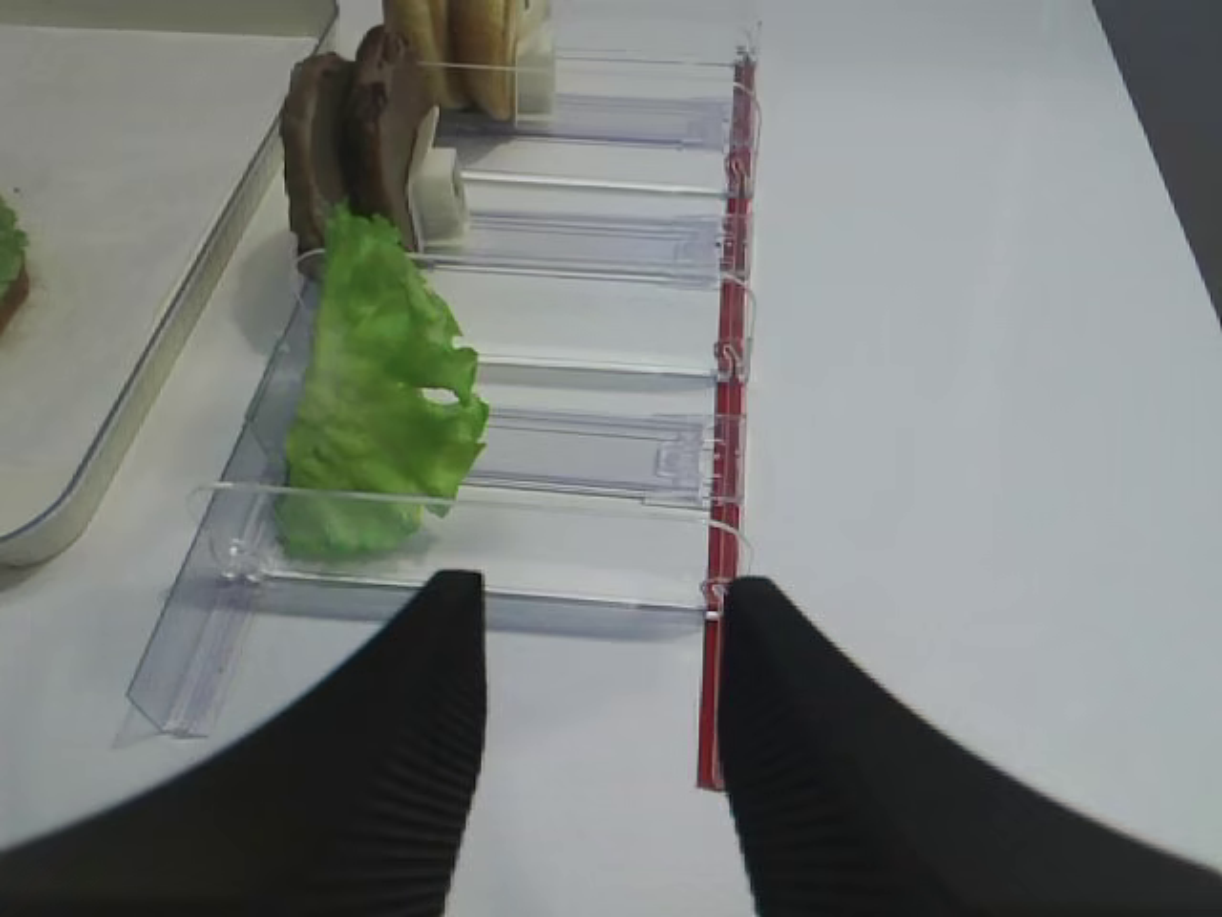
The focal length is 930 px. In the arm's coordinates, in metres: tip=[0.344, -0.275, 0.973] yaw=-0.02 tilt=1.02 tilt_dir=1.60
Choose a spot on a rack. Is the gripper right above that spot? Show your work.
Rack: at (575, 461)
Where the gripper would land: (660, 895)
Offset right in the image ≈ -0.028 m
Offset up in the image ≈ 0.149 m
Image right, in the arm's axes = (cos(yaw), sin(yaw)) = (cos(-0.02), sin(-0.02)) = (1.000, -0.020)
Image up, in the arm's axes = (-sin(yaw), cos(yaw)) = (0.020, 1.000)
Move = offset right × image right + offset up × image up = -0.028 × (1.000, -0.020) + 0.149 × (0.020, 1.000) = (-0.025, 0.150) m
New position = tip + move = (0.344, -0.275) + (-0.025, 0.150) = (0.319, -0.125) m
Length of the move = √((-0.025)² + 0.150²) = 0.152 m
Lined up (within 0.02 m)? 0.152 ≥ 0.02, so no
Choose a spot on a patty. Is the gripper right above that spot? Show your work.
Patty: at (316, 134)
Where the gripper would land: (660, 895)
Offset right in the image ≈ -0.115 m
Offset up in the image ≈ 0.235 m
Image right, in the arm's axes = (cos(yaw), sin(yaw)) = (cos(-0.02), sin(-0.02)) = (1.000, -0.020)
Image up, in the arm's axes = (-sin(yaw), cos(yaw)) = (0.020, 1.000)
Move = offset right × image right + offset up × image up = -0.115 × (1.000, -0.020) + 0.235 × (0.020, 1.000) = (-0.110, 0.237) m
New position = tip + move = (0.344, -0.275) + (-0.110, 0.237) = (0.234, -0.038) m
Length of the move = √((-0.110)² + 0.237²) = 0.261 m
Lined up (within 0.02 m)? 0.261 ≥ 0.02, so no
